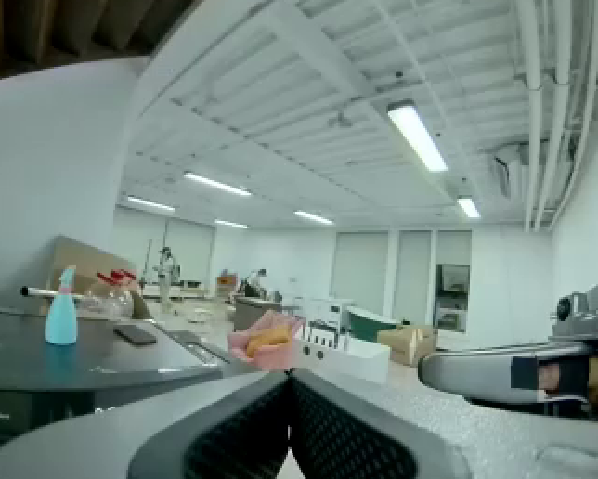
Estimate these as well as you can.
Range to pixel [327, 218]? 5716 mm.
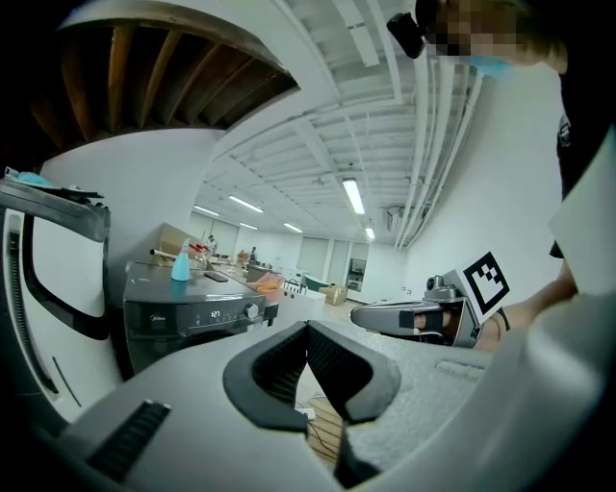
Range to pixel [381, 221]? 4003 mm.
